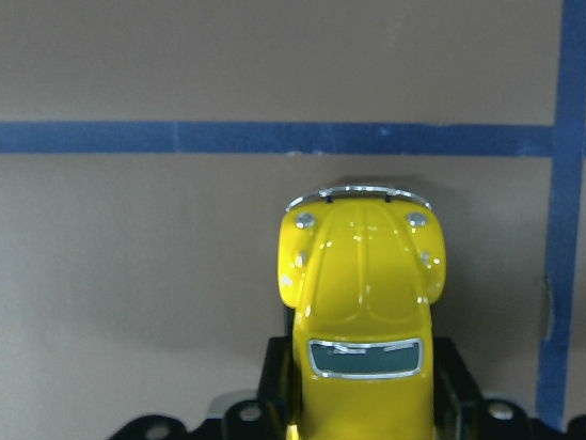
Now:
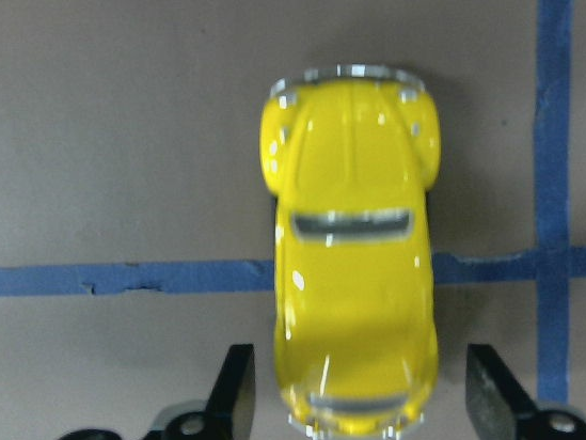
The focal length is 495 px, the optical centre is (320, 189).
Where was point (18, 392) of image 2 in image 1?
out of view
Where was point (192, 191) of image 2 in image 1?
out of view
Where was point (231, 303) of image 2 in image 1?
out of view
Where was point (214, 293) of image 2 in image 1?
out of view
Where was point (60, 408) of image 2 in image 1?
out of view
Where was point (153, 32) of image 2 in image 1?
out of view
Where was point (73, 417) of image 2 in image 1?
out of view
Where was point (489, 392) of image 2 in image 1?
on the gripper
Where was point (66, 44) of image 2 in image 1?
out of view
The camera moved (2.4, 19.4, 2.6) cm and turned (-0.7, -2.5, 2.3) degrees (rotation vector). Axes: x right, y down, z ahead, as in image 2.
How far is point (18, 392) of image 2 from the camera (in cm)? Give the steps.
Same point in image 1: out of view, so can't triangulate
Estimated depth ≈ 17.0 cm
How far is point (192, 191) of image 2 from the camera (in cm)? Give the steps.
Same point in image 1: out of view, so can't triangulate
Estimated depth ≈ 15.9 cm
